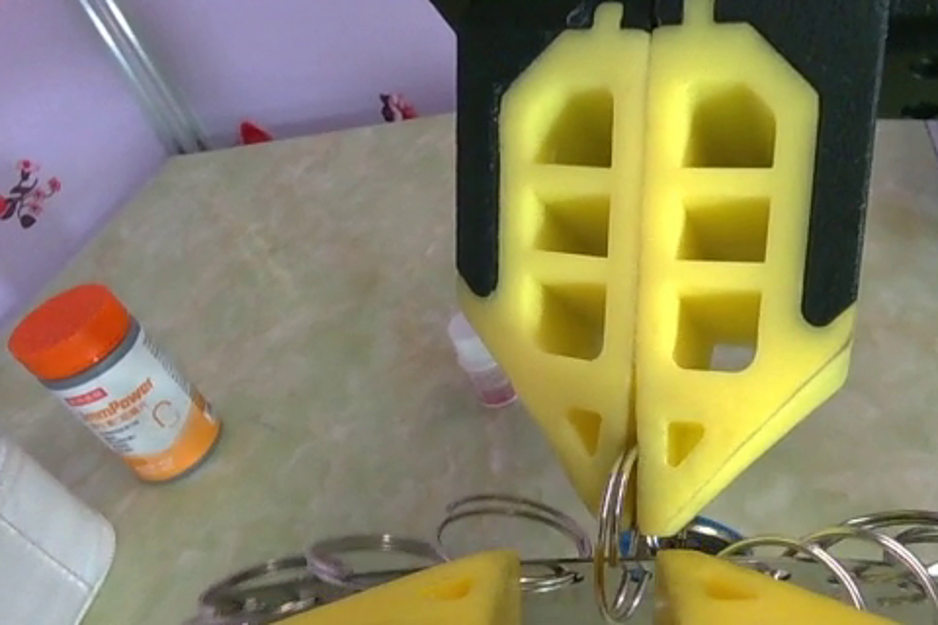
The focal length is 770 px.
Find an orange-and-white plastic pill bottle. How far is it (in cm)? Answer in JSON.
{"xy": [83, 344], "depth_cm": 37.0}
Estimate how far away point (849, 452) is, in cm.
34.2
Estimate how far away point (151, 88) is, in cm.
78.0
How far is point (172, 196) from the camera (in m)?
0.720
